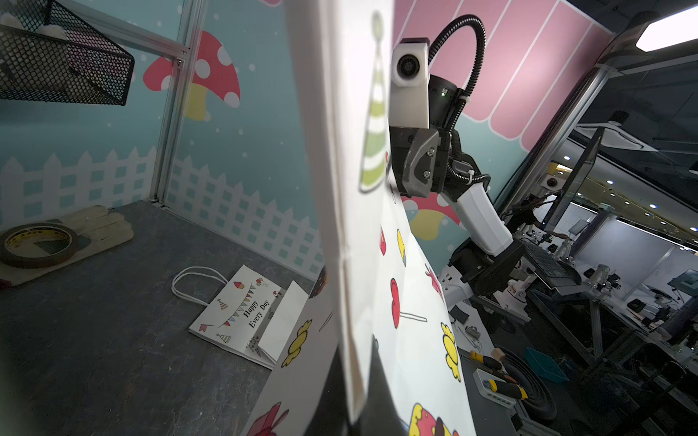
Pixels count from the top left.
| camera-to-spot at pixel x=137, y=350 distance | 0.424m |
| camera-to-spot at pixel x=267, y=81 distance | 0.698m |
| camera-to-spot at pixel x=499, y=162 distance | 0.706m |
| camera-to-spot at pixel x=112, y=311 distance | 0.458m |
